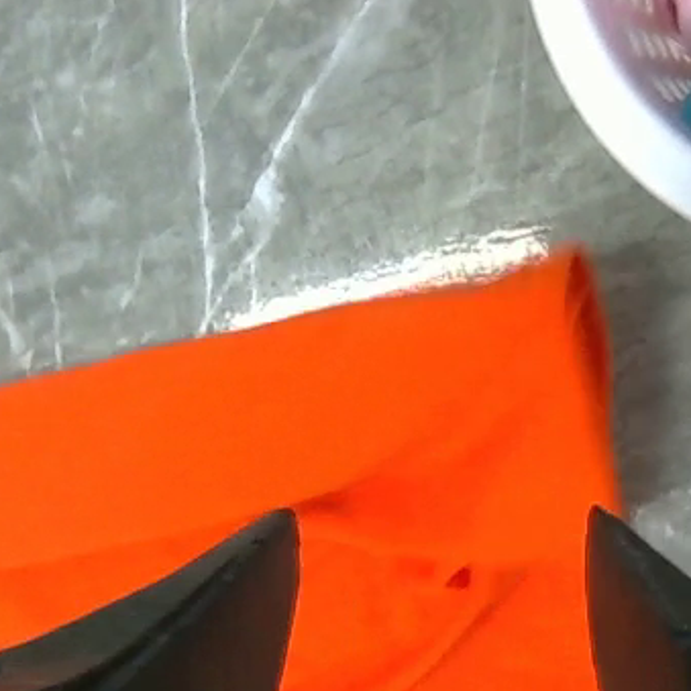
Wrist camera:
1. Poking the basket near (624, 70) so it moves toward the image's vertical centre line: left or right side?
right
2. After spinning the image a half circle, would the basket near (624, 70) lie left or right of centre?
left
